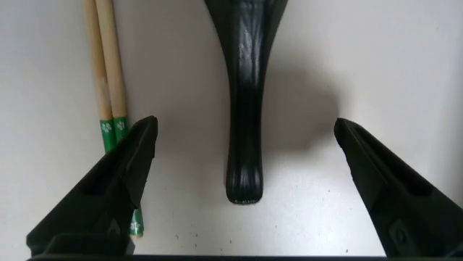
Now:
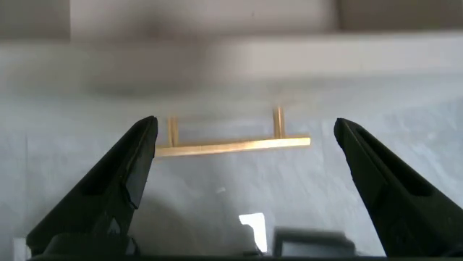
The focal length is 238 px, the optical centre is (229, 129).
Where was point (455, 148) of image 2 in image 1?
out of view
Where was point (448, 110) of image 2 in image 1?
out of view
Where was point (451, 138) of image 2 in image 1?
out of view
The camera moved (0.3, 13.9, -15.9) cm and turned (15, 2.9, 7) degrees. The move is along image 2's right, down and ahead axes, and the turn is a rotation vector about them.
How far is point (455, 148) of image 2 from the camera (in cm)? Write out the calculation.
In image 1: out of view, so can't triangulate
Depth ≈ 71.2 cm
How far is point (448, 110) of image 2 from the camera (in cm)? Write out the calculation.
In image 1: out of view, so can't triangulate
Depth ≈ 72.1 cm
